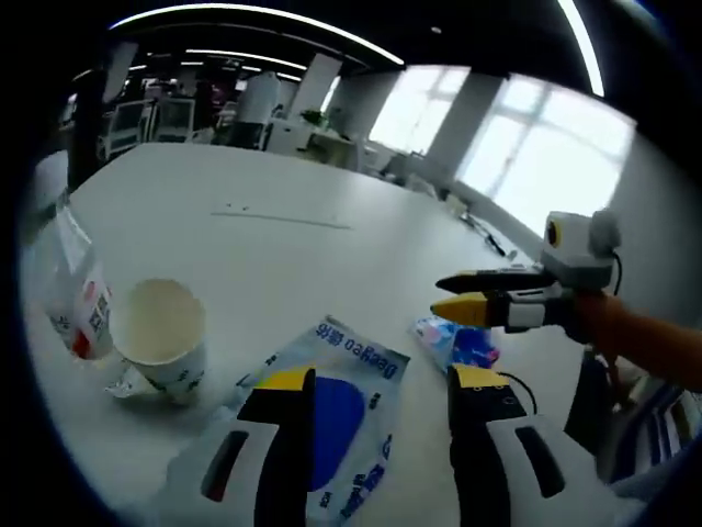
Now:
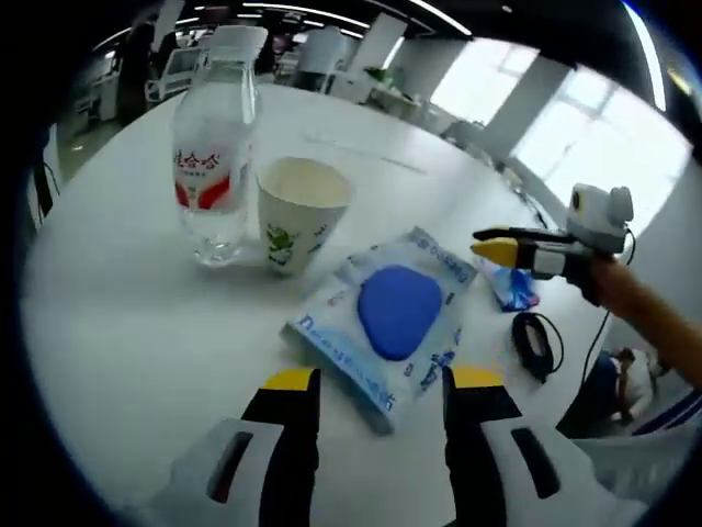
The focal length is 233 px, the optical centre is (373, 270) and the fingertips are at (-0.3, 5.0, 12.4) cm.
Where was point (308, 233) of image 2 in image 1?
[172, 381]
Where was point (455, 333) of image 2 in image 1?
[384, 443]
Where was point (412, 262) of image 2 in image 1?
[322, 367]
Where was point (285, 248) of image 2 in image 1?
[163, 390]
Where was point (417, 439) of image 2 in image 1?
out of view
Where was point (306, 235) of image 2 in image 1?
[172, 382]
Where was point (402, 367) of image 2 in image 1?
[317, 497]
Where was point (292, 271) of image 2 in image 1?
[185, 403]
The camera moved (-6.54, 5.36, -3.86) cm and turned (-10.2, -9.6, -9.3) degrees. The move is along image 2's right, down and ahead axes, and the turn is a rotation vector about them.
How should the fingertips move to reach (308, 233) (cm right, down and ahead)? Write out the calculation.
Same point in image 1: (172, 381)
Lens distortion: too large to triangulate
Depth by eye ≈ 15.2 cm
Right of the camera ≈ -4.4 cm
Down from the camera ≈ -2.5 cm
From the fingertips = (right, down, depth) − fingertips = (-4.4, -2.5, 15.2) − (-0.3, 5.0, 12.4) = (-4.1, -7.5, 2.8) cm
Would closing now pinch that exact spot? no
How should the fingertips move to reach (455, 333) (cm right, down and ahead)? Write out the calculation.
Same point in image 1: (384, 443)
Lens distortion: too large to triangulate
Depth by eye ≈ 22.1 cm
Right of the camera ≈ 8.3 cm
Down from the camera ≈ 6.3 cm
From the fingertips = (right, down, depth) − fingertips = (8.3, 6.3, 22.1) − (-0.3, 5.0, 12.4) = (8.6, 1.3, 9.7) cm
Would closing now pinch that exact spot? no
